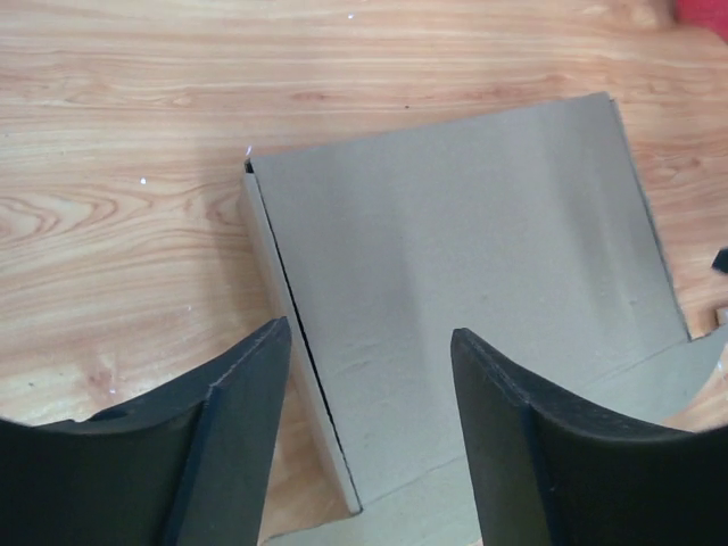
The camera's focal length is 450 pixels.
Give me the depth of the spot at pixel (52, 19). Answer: Depth: 9.8in.
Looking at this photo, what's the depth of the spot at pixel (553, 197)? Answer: About 11.0in from the camera.
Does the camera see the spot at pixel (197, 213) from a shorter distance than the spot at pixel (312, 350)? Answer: No
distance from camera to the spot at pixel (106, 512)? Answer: Close to 2.1in.
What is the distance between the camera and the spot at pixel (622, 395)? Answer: The depth is 11.2in.
